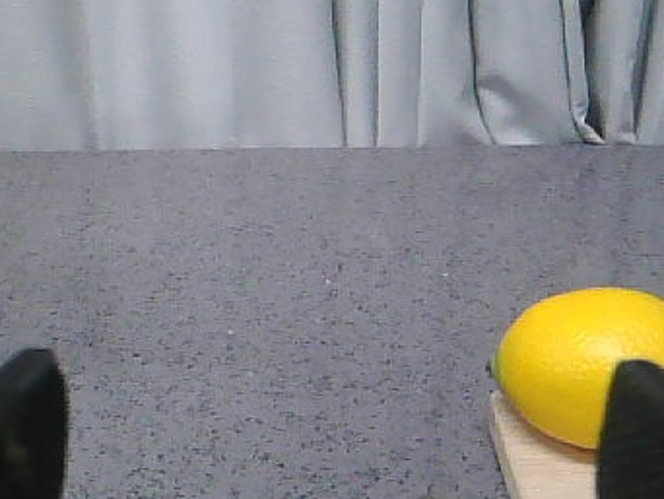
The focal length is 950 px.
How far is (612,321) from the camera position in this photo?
397 millimetres

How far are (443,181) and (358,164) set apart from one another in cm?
6.9

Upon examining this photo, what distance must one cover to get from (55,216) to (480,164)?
1.024ft

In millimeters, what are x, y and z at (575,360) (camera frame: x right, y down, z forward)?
(98, 44, 393)

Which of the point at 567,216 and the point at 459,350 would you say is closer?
the point at 459,350

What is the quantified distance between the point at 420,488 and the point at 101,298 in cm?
23.0

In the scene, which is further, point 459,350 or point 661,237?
point 661,237

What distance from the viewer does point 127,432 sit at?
0.46 metres

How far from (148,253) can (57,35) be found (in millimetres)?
204

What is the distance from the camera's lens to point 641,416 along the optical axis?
106mm

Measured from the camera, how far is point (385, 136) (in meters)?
0.75

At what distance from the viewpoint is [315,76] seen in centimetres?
72.3

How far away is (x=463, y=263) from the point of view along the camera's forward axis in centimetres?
59.8

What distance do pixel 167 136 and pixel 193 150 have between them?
24mm

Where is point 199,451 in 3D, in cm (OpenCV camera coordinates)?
(-6.1, 9.1, 45.2)

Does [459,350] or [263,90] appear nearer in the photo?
[459,350]

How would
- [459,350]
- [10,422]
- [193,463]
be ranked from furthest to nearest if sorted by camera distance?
[459,350], [193,463], [10,422]

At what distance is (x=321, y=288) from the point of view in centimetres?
57.2

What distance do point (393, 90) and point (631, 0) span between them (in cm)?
18.7

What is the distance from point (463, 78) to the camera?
72.8 centimetres

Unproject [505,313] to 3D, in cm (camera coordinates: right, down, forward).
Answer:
(9.9, 3.6, 54.9)

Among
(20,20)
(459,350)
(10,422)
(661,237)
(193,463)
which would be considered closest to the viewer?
(10,422)

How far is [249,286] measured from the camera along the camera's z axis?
1.883 feet
